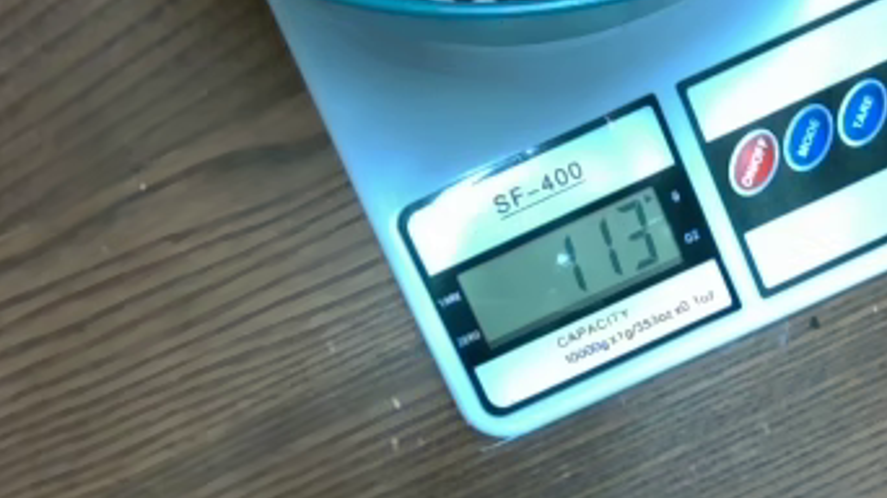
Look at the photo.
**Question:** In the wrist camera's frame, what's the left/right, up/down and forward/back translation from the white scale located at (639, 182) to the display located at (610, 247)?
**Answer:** Left by 0.7 centimeters, then down by 1.5 centimeters, then forward by 0.2 centimeters.

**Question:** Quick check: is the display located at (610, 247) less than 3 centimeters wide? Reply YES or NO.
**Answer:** YES.

